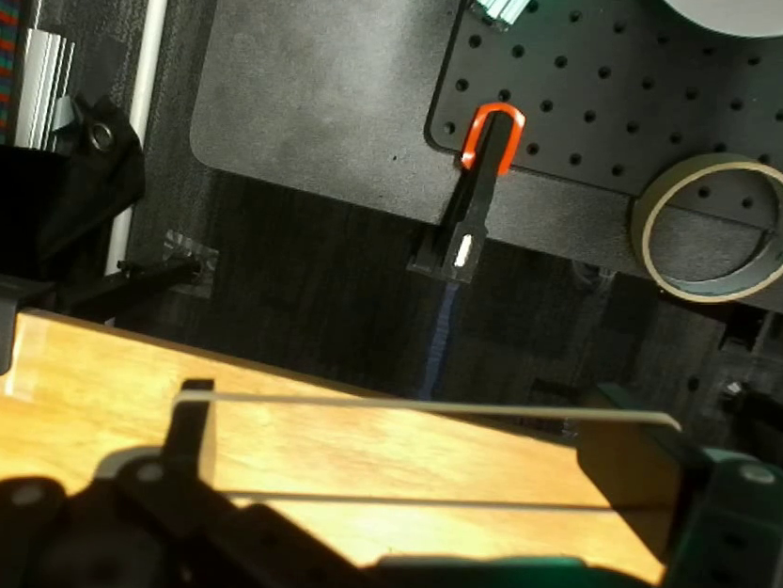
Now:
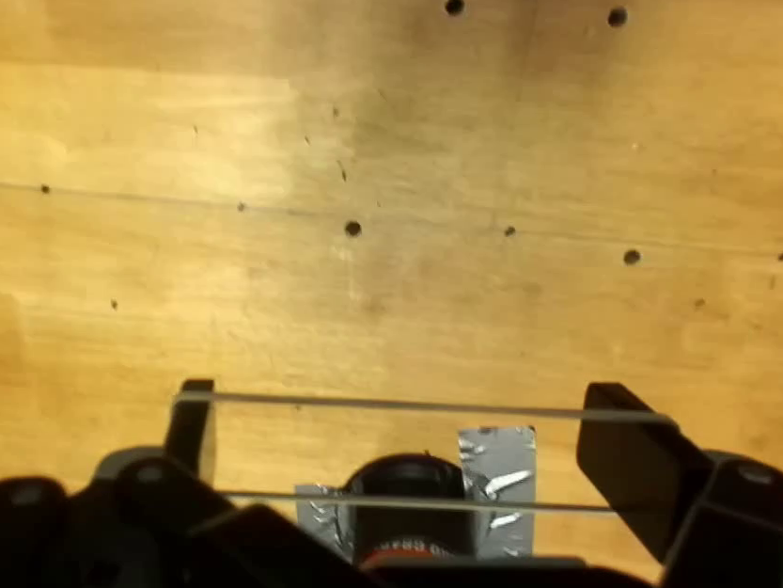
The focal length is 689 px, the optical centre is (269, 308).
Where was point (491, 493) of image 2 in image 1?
out of view
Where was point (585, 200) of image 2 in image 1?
out of view
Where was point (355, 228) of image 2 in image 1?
out of view
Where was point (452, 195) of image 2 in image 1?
out of view
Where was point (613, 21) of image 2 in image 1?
hidden
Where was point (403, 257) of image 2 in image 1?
out of view
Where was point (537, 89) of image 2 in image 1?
hidden
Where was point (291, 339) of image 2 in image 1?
out of view
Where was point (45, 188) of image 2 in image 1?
hidden
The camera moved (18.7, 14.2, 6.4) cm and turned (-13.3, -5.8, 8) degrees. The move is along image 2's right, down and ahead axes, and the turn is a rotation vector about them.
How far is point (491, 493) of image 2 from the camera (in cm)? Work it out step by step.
Same point in image 1: out of view, so can't triangulate
Depth ≈ 47.3 cm
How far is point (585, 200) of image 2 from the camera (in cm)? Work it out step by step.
Same point in image 1: out of view, so can't triangulate
Depth ≈ 38.8 cm
